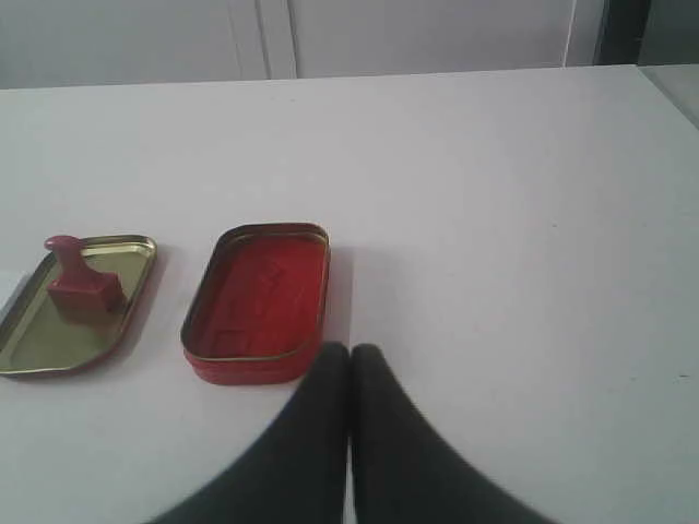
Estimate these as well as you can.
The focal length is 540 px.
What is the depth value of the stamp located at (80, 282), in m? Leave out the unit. 0.384
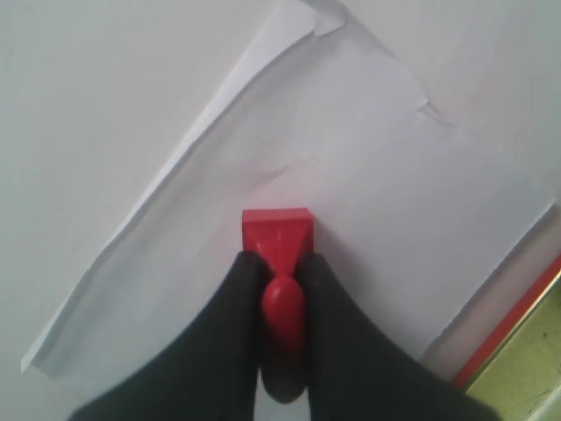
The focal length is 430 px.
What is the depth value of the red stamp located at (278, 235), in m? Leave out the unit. 0.112
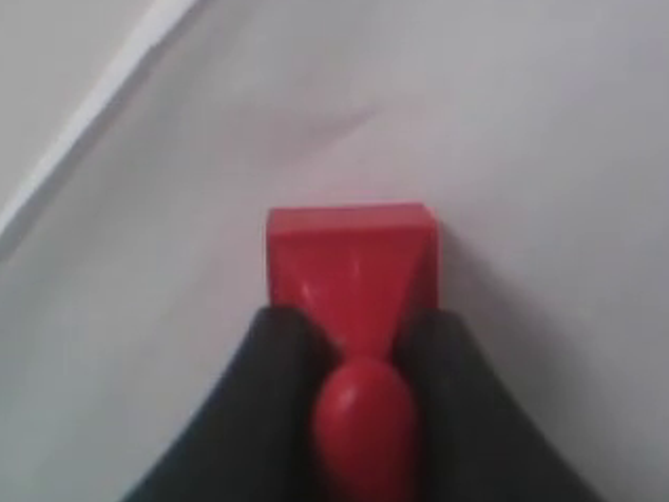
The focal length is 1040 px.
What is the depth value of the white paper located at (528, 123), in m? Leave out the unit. 0.135
